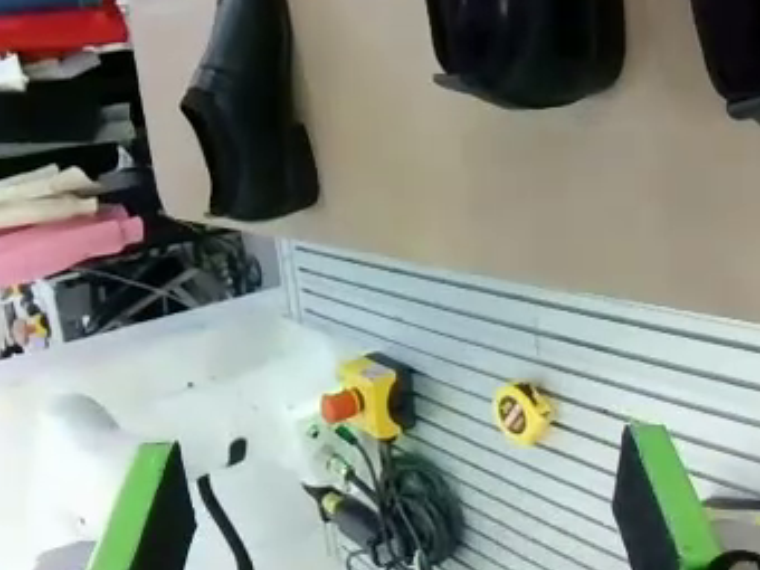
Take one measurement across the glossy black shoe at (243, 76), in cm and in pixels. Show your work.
True span ≈ 9.2 cm
Edge pixels: (191, 86), (292, 68)
Span in pixels = √((292 − 191)² + (86 − 68)²) = 103 px
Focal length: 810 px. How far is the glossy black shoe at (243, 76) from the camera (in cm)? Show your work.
Depth = focal length × true span / span in pixels = 810 × 9.2 / 103 = 72.3 cm
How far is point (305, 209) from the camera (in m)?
0.774
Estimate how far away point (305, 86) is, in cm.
72.5
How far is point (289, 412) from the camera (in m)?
0.996
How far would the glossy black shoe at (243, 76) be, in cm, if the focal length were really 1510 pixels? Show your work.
Depth = focal length × true span / span in pixels = 1510 × 9.2 / 103 = 134.9 cm
